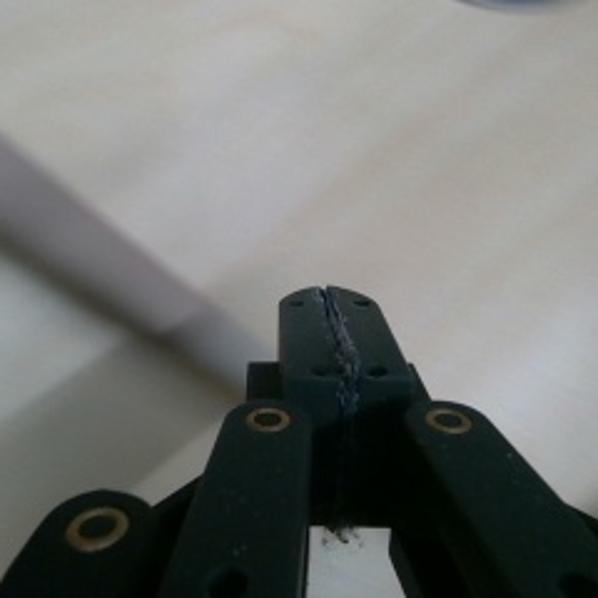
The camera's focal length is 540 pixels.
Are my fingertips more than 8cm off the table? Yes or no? no
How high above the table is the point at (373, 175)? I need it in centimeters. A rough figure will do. Its height is 0cm.
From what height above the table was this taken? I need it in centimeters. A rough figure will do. It's 14cm up.
